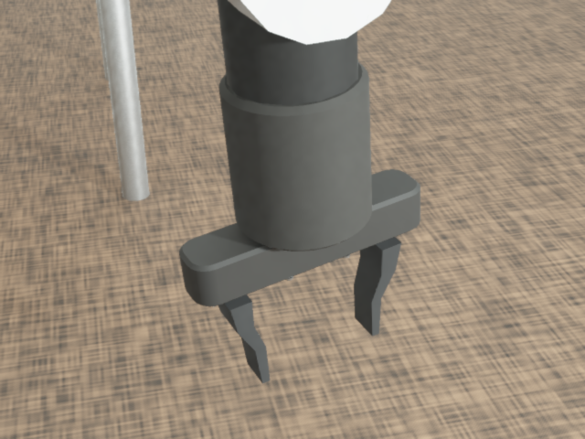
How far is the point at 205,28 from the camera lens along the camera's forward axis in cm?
148.3

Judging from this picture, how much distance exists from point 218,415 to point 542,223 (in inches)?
15.89

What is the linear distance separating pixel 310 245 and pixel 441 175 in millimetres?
573

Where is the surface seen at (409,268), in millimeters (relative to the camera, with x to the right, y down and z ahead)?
(105, 44, 812)

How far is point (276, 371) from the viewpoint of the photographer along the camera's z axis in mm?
684

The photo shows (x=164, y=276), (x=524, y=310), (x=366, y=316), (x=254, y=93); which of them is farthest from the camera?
(x=164, y=276)

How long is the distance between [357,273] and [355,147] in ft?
0.392

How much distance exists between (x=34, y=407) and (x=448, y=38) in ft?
3.166

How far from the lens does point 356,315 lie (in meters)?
0.531

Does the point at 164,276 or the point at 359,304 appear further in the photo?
the point at 164,276

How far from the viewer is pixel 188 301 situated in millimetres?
772

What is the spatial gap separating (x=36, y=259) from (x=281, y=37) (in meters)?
0.530

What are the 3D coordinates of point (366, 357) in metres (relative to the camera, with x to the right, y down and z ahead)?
(0.058, 0.106, 0.698)

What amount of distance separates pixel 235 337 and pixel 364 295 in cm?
23.5

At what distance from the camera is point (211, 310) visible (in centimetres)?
75.9

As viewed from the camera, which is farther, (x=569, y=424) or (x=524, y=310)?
(x=524, y=310)

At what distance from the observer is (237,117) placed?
40.6 cm

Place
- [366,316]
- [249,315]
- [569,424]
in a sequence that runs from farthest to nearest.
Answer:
[569,424] > [366,316] > [249,315]

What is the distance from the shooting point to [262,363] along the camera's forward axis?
1.597 ft

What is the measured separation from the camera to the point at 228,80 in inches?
16.30

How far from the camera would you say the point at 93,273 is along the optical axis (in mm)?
815

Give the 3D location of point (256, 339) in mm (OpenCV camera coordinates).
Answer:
(-19, 63, 475)
